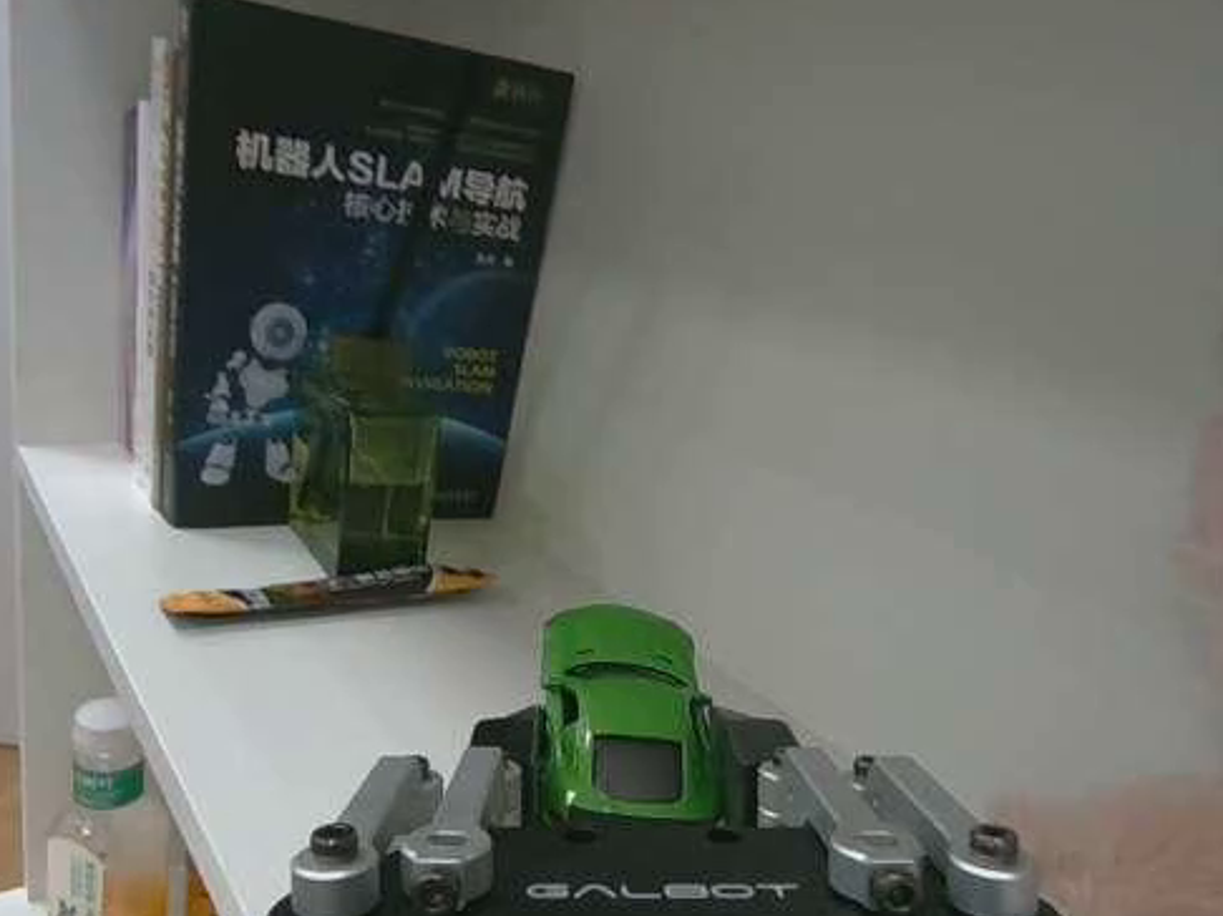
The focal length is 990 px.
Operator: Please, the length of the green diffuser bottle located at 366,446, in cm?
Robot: about 11.3 cm
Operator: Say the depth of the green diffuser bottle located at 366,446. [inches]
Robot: about 18.0 in
